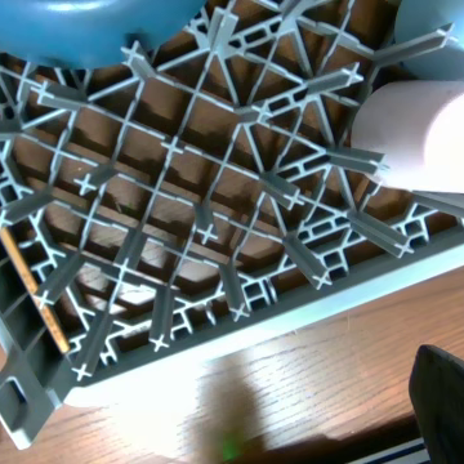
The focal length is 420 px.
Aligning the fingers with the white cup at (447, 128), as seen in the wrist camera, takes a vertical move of 1.2 in up.
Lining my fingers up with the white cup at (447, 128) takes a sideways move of 5.1 in to the right.
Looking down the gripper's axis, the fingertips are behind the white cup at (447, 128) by 5.8 in.
